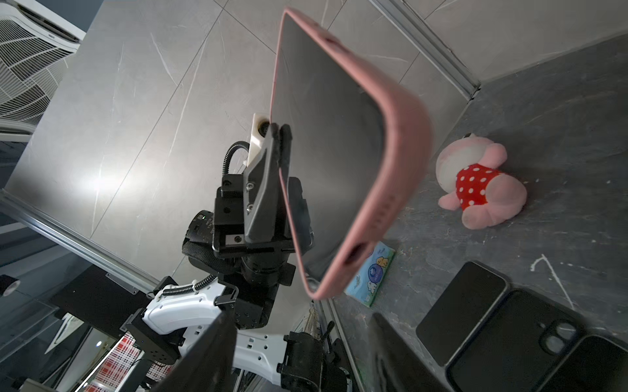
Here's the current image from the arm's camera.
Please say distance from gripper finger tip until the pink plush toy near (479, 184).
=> 0.384 metres.
